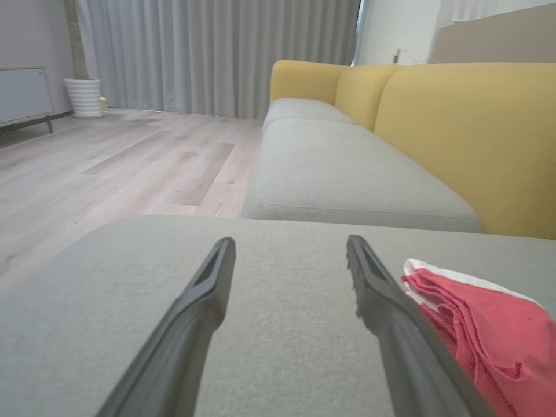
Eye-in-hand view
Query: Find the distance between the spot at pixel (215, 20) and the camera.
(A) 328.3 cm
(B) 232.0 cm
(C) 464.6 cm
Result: A
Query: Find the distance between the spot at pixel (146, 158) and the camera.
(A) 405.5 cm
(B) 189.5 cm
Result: B
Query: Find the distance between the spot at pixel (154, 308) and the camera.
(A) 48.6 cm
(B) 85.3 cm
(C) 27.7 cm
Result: C
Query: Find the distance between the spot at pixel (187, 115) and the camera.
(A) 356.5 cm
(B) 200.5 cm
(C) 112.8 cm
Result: A
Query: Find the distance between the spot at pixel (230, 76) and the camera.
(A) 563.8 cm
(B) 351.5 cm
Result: B
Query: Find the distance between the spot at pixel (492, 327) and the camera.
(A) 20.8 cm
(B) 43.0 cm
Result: A
